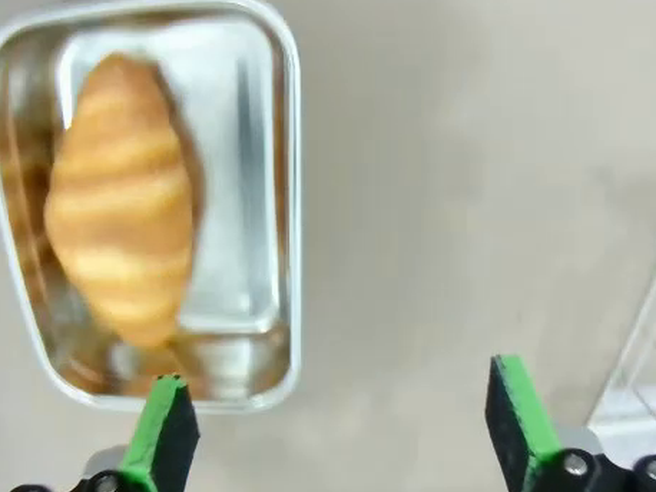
<question>Next, the distance between the point at (606,376) and the point at (135,105). (in millimetres)</question>
<answer>roughly 313mm</answer>
<question>Next: the point at (606,376) or the point at (300,296), which is closer to the camera?</question>
<answer>the point at (300,296)</answer>
<question>Could you check if the point at (133,236) is closer to the camera than 300mm? Answer yes or no.</question>
<answer>yes</answer>
<question>Need depth of the point at (334,57) from the camera. (in millimetres)</question>
<answer>roughly 215mm</answer>
<question>Camera distance of the point at (135,105)? (in millimetres)</question>
<answer>roughly 186mm</answer>
<question>Find the distance between the point at (133,236) and the point at (334,57). (in millimetres)</question>
<answer>roughly 112mm</answer>
<question>What depth would a depth sensor at the camera report for the point at (251,35)? (in millimetres)</question>
<answer>roughly 209mm</answer>
<question>Depth estimate for the point at (229,29), please. (in millimetres)</question>
<answer>roughly 207mm</answer>
